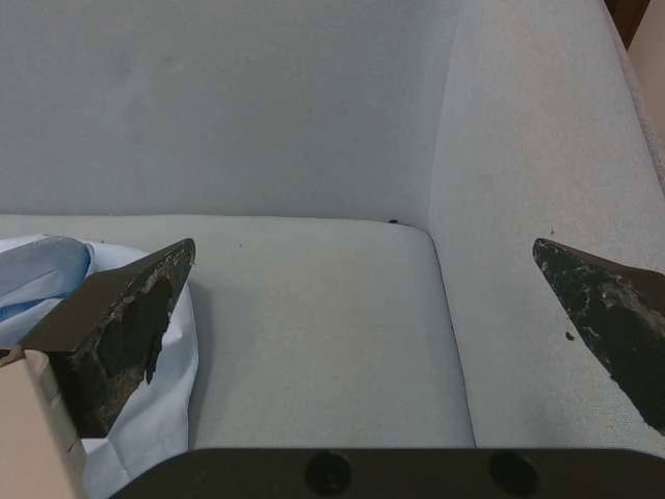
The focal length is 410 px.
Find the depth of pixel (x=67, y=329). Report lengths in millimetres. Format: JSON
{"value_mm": 71}
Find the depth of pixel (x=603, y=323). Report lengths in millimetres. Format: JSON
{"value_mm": 89}
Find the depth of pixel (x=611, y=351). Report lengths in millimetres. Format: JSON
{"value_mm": 86}
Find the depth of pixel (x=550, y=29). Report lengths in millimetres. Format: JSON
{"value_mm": 266}
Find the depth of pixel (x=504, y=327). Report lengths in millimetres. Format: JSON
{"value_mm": 312}
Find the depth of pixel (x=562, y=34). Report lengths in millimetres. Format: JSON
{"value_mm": 258}
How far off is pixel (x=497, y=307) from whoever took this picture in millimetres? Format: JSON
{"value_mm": 324}
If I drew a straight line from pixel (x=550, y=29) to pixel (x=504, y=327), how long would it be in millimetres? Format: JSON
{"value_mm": 211}
